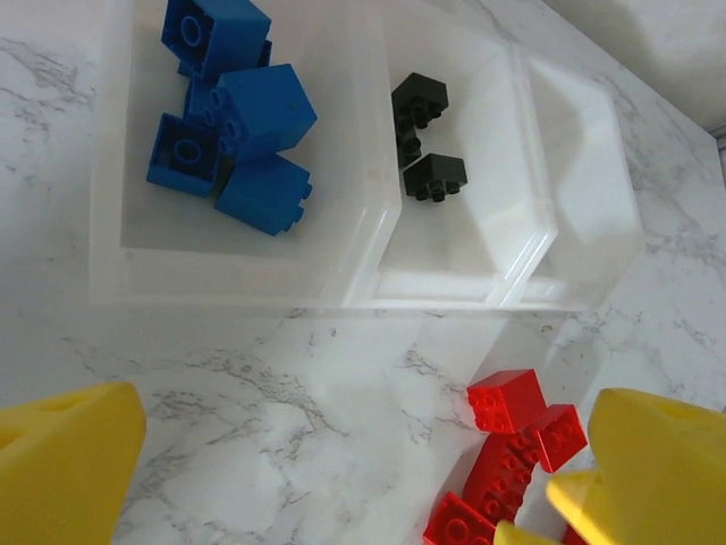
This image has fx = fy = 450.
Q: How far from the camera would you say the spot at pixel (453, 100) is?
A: Roughly 34cm
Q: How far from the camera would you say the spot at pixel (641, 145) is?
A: Roughly 55cm
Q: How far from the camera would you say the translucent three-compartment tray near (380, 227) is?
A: Roughly 22cm
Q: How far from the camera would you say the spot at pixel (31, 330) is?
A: Roughly 20cm
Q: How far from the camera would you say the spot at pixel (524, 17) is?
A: Roughly 48cm
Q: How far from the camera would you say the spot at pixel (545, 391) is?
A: Roughly 36cm
